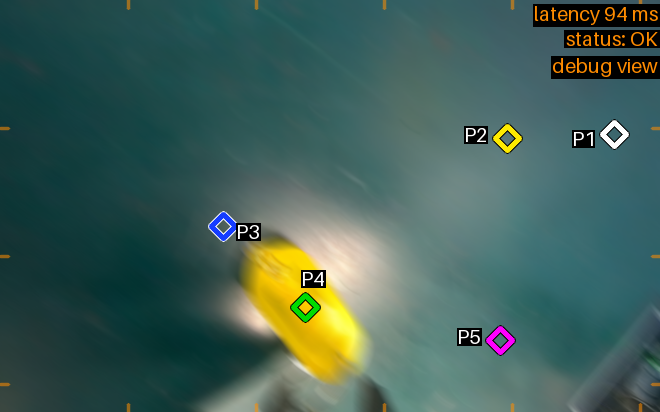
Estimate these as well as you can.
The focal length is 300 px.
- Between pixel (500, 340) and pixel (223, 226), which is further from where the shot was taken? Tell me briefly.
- Pixel (500, 340).
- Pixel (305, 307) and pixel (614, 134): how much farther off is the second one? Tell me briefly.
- My estimate is 4.2 in.
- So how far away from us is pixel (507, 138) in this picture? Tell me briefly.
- Pixel (507, 138) sits about 5.8 in away.
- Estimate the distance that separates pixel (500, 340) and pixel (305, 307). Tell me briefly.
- approx 5.7 in
